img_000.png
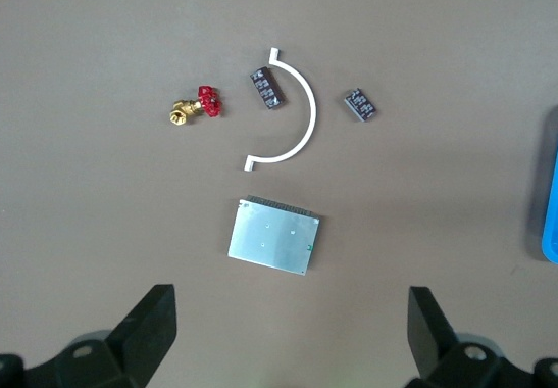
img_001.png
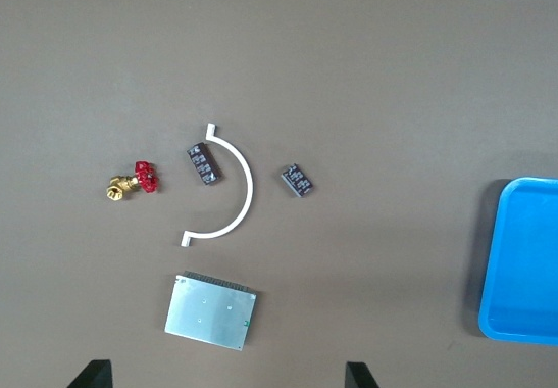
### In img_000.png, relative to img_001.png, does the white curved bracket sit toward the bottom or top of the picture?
top

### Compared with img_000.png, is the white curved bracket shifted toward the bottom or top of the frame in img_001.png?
bottom

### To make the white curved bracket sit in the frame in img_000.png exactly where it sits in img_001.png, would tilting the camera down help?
no

